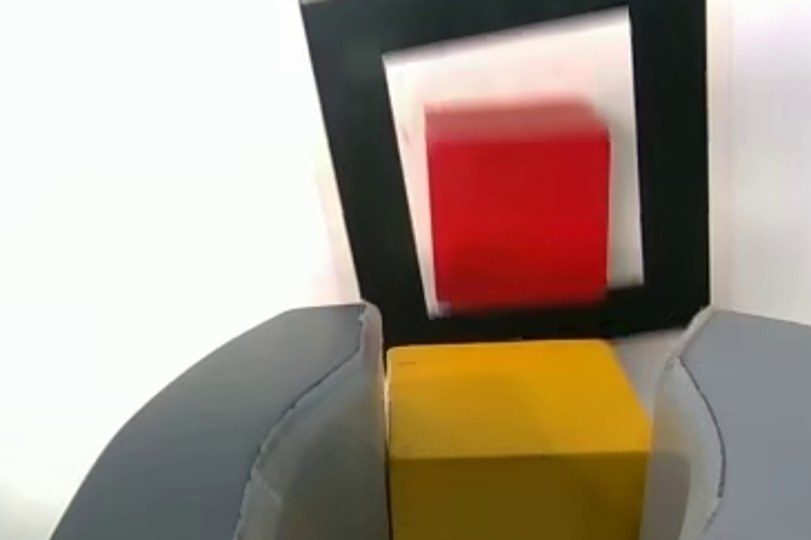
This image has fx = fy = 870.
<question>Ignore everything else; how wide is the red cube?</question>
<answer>Roughly 4.1 cm.</answer>
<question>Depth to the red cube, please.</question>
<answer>Roughly 19.4 cm.</answer>
